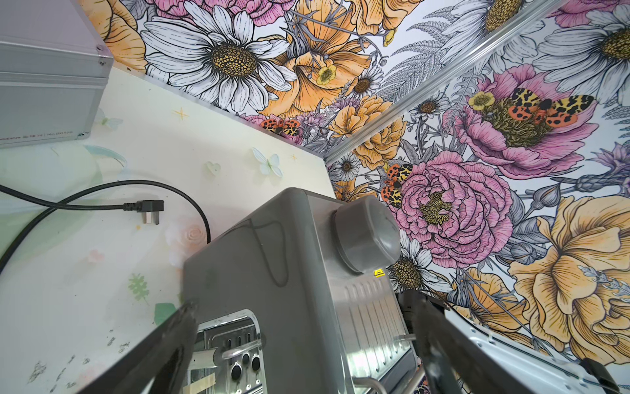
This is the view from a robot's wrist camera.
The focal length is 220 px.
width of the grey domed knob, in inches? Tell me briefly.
Probably around 2.6 inches.
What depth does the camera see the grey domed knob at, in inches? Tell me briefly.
Somewhere near 8.6 inches.
